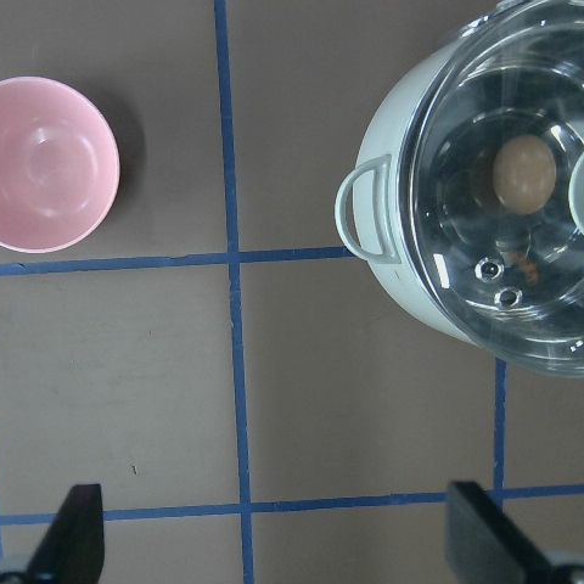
The left-right offset of the tan egg located at (524, 164) with respect to the end effector is 8.3in to the right.
In the end effector's own frame, reaching the small pink bowl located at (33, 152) takes a move of 7.0in to the left, 5.6in up and 13.1in forward.
The forward offset of the tan egg located at (524, 164) from the gripper's fingertips along the gripper's axis is 10.8in.
Seen from the wrist camera, the tan egg located at (524, 164) sits off the gripper axis vertically, at 5.0in up.
